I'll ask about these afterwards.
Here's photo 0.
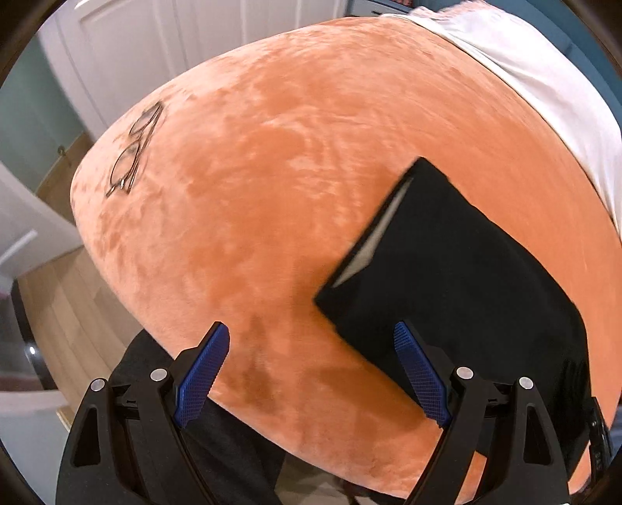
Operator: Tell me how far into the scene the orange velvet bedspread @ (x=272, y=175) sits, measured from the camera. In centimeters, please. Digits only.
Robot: 19.1
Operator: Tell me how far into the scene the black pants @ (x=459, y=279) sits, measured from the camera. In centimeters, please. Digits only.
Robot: 13.7
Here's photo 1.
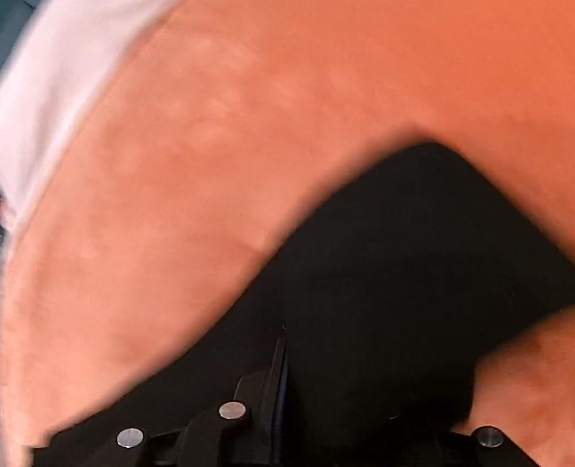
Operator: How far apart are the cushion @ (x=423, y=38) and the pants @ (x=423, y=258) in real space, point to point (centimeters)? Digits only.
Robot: 15.8
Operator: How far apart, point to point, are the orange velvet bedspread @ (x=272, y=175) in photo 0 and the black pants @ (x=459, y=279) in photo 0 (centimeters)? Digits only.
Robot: 16.5
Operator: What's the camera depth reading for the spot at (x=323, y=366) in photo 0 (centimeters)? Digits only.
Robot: 15.0
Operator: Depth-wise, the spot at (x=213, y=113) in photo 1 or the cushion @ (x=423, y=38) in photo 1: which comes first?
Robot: cushion @ (x=423, y=38) in photo 1
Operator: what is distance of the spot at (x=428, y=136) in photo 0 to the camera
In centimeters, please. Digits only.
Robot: 24.8
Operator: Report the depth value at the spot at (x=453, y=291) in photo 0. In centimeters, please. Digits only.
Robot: 13.5
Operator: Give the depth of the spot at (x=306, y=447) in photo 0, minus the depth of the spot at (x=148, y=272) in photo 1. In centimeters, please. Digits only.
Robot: -13.2
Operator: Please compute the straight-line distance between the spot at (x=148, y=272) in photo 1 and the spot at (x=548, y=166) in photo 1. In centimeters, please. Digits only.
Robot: 28.6
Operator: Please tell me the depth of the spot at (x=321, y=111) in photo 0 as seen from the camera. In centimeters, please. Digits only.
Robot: 23.1
